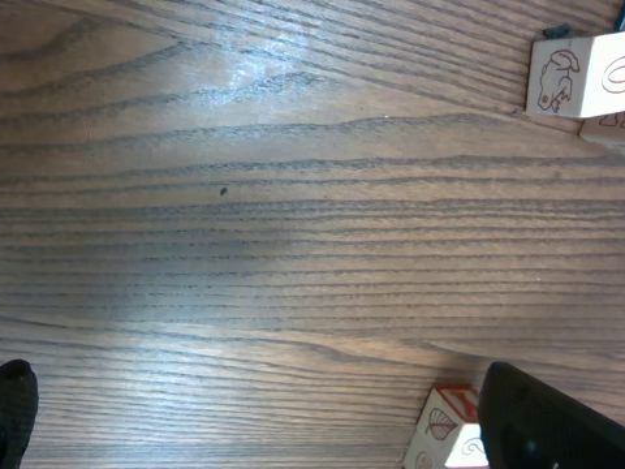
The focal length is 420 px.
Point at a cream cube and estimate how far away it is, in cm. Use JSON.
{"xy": [590, 78], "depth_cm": 16.2}
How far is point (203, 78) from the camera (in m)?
0.16
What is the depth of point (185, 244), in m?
0.18
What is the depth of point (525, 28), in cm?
18.0
